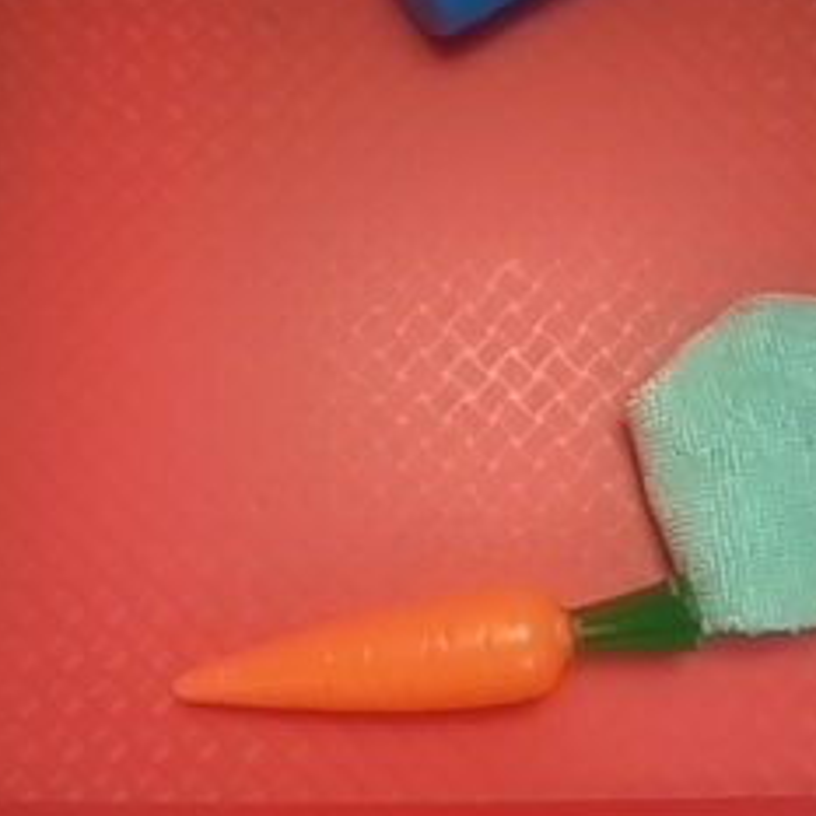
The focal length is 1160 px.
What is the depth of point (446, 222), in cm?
30.2
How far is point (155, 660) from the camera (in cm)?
28.9
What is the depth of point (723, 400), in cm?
27.8
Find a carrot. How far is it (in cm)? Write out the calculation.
Pixel: (485, 646)
Edge pixels: (176, 682), (698, 624)
Size in the image = sqrt((698 - 176)^2 + (682 - 624)^2) = 525 px
True size ≈ 12.4 cm
Depth = focal length * true size / size in the image = 1160 * 12.4 / 525 = 27.4 cm
